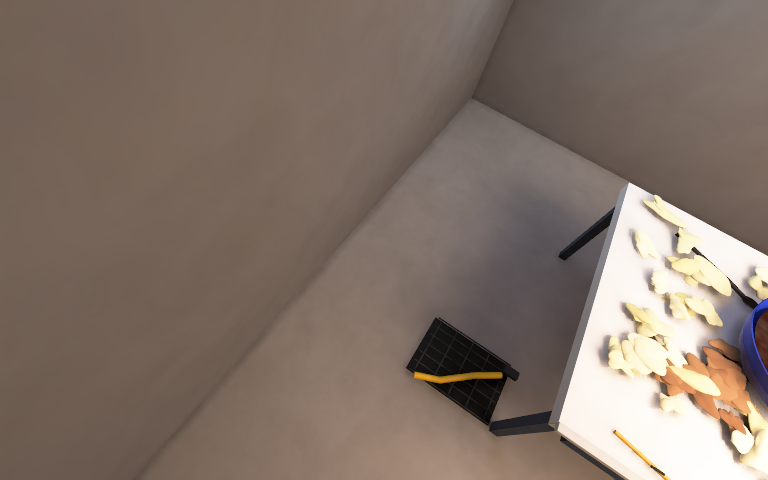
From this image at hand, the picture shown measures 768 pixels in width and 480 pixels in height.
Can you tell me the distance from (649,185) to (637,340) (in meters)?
2.384

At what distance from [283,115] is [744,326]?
215.1cm

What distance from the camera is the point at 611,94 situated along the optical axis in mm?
2889

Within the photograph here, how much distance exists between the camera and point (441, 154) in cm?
307.0

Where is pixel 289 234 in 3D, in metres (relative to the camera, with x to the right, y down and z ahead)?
(-0.434, -0.025, 1.593)

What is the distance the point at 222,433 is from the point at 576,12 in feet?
11.993

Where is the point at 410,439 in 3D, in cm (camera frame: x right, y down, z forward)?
(14.3, 107.5, 187.0)

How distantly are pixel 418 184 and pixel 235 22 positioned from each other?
2.176m

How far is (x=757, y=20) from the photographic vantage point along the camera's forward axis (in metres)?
2.187

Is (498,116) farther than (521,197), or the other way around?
(498,116)

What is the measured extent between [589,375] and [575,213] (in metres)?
1.898

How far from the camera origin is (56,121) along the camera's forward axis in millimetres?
567

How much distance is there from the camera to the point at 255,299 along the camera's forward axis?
1.670m

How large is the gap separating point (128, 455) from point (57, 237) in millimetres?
1246

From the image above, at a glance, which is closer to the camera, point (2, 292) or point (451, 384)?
point (2, 292)

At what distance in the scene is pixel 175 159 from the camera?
0.813 metres

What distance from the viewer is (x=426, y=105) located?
2.340m

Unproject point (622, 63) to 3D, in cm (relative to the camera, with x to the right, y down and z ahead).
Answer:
(186.0, -137.7, 270.8)

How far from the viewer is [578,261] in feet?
8.835

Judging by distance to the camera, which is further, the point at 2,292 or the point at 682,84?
the point at 682,84

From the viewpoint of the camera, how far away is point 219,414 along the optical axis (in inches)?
70.39

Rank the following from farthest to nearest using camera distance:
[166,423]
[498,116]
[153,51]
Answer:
[498,116] → [166,423] → [153,51]

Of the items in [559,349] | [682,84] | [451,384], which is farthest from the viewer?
[682,84]
